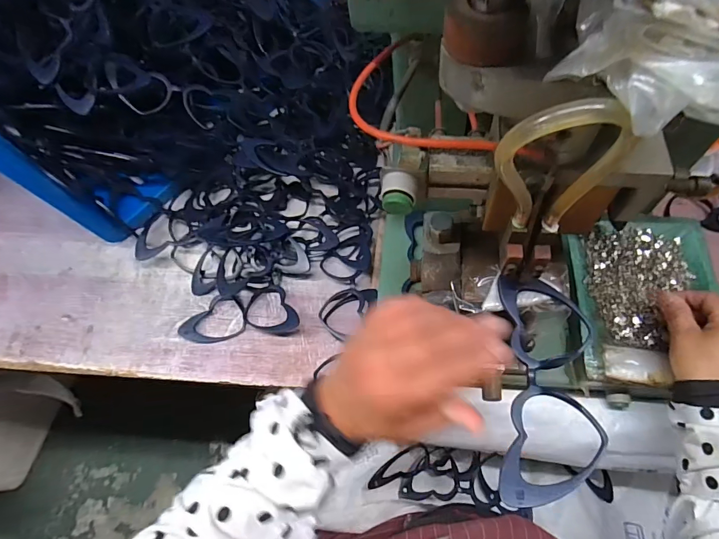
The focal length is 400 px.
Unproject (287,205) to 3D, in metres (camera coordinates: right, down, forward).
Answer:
(-0.096, -0.088, 0.577)

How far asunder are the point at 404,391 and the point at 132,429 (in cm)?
135.1

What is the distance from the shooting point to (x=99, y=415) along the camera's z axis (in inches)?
50.37

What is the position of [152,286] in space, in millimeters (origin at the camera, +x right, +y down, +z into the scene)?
(-258, 22, 548)

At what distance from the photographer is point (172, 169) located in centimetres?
55.5

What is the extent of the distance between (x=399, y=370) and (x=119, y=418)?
4.413ft

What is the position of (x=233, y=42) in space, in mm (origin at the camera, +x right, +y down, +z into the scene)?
(-168, -310, 575)

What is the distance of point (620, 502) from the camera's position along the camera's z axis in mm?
523

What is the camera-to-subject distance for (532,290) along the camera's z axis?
0.28 metres

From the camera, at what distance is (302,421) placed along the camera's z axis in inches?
10.93

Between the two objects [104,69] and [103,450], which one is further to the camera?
[103,450]

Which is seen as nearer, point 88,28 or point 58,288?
point 88,28

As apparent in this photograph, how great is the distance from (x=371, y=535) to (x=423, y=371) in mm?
276

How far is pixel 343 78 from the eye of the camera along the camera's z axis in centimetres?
57.9

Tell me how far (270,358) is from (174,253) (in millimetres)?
201

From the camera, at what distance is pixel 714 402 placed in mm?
290

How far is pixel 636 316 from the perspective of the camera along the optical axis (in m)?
0.39

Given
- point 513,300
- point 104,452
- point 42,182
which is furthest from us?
point 104,452

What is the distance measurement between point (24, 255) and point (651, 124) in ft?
2.36

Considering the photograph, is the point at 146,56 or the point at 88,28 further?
the point at 146,56

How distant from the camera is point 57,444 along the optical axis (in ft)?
4.10

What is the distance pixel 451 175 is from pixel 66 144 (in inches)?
21.03

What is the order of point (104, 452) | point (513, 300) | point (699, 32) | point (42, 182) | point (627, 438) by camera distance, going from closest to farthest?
point (699, 32)
point (513, 300)
point (627, 438)
point (42, 182)
point (104, 452)
